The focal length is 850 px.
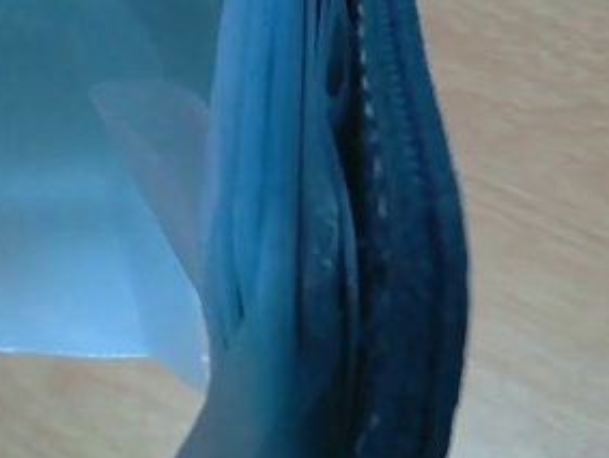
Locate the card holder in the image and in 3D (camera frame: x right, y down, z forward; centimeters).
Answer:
(403, 190), at (0.7, -0.3, 6.2)

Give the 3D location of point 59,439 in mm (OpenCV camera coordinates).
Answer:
(-117, 100, 413)

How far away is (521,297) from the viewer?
1.069 feet

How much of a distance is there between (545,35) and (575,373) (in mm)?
127

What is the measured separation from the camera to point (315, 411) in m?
0.062

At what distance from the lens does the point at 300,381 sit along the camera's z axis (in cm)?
6.2

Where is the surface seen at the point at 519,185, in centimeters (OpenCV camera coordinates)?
(8.2, -1.7, 32.2)

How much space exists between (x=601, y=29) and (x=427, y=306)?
27.7cm

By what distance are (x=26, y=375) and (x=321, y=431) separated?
0.384m

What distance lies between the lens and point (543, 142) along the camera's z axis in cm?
31.8

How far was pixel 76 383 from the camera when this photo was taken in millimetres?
407

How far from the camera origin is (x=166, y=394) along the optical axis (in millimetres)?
389

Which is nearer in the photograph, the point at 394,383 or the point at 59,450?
the point at 394,383

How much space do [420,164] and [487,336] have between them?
281 millimetres

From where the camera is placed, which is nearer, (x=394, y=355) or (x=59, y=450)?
(x=394, y=355)

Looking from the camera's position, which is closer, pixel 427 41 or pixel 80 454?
pixel 427 41

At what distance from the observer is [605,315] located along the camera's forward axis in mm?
315

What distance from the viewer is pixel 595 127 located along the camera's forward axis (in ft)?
1.018
